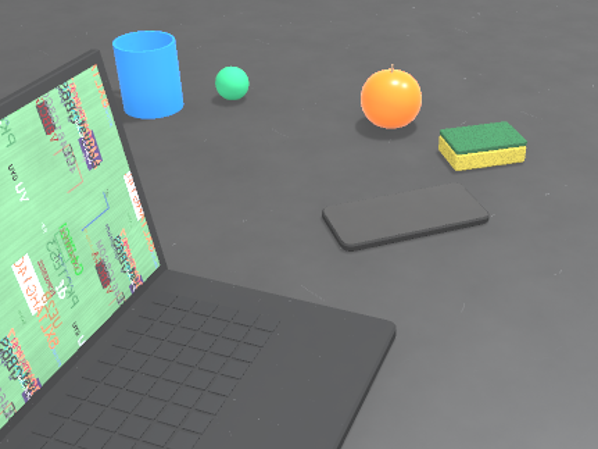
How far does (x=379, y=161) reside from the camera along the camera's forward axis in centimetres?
89.7

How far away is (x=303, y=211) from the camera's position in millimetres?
813

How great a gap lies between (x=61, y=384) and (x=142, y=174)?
337 mm

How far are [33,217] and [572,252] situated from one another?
472 millimetres

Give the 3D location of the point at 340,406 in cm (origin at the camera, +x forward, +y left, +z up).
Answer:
(56.6, -3.0, -13.0)

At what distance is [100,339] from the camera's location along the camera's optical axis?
0.640m

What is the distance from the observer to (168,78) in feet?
3.262

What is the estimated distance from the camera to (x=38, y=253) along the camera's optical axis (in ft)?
1.894

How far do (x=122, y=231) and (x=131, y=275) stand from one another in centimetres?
3.9

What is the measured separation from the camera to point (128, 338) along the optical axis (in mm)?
639

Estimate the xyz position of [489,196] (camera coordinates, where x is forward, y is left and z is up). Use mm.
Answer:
(825, -200, 29)

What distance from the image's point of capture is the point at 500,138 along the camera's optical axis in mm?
879

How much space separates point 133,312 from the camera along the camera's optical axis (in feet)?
2.192
